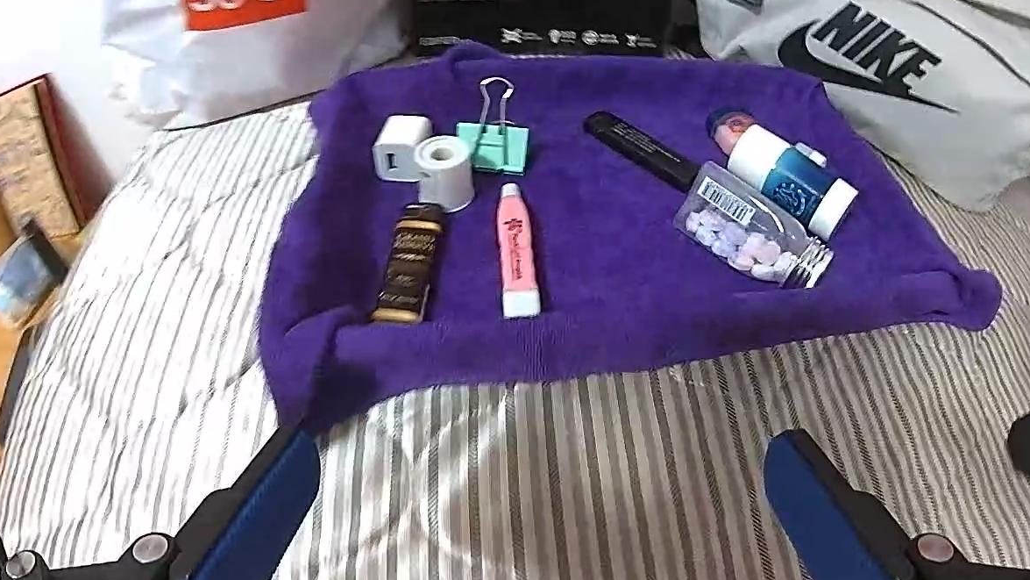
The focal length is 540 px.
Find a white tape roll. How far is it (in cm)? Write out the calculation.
Pixel: (448, 173)
Edges: (439, 136), (449, 211)
Span in the image = sqrt((449 - 439)^2 + (211 - 136)^2) = 76 px
True span: about 4.1 cm
Distance from the camera = focal length * true span / span in the image = 540 * 4.1 / 76 = 29.1 cm
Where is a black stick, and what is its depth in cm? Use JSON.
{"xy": [639, 145], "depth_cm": 31.2}
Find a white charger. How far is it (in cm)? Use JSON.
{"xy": [398, 146], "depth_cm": 28.1}
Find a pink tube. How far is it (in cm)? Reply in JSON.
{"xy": [521, 252], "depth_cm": 25.2}
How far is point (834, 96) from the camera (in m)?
0.34
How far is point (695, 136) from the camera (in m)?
0.34
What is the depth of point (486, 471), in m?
0.20
